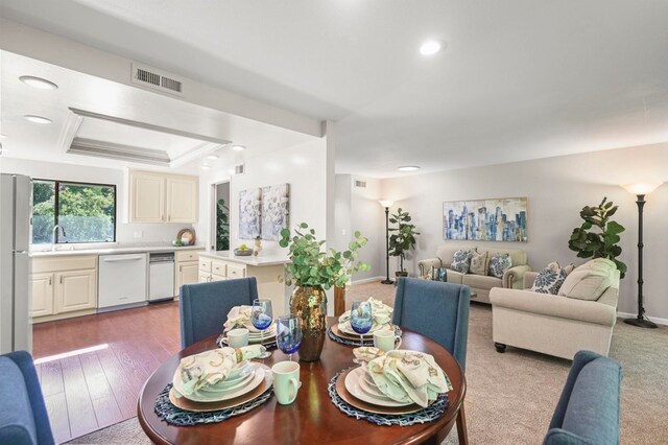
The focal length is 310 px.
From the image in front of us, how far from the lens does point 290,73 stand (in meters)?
2.36

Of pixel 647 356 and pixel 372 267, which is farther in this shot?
pixel 372 267

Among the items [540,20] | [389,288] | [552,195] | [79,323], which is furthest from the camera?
[389,288]

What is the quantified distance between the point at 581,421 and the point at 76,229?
6417 millimetres

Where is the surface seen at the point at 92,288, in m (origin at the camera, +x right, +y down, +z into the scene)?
(-3.50, 0.96, 4.54)

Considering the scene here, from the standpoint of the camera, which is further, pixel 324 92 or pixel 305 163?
pixel 305 163

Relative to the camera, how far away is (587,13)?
1700 mm

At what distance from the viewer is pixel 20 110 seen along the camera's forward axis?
2691mm

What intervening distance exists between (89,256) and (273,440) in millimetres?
5015

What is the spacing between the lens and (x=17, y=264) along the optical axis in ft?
7.43

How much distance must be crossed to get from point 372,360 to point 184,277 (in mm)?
5146

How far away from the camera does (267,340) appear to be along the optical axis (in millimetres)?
1425

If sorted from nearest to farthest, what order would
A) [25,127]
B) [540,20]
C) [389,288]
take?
[540,20], [25,127], [389,288]

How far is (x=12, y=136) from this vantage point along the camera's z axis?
348cm

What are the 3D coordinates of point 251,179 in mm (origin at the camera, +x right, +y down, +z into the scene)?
(-1224, -639, 4629)

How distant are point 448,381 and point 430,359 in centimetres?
9

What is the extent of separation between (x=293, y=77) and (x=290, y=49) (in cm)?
38

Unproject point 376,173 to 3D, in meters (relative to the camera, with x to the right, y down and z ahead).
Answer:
(0.94, -1.08, 6.95)

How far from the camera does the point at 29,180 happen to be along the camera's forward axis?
2338 mm

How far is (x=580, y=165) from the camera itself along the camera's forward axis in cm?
484

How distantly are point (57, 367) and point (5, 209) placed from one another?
1.59 meters

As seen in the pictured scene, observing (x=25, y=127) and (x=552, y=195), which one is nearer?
(x=25, y=127)

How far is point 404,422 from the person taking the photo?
0.87 meters
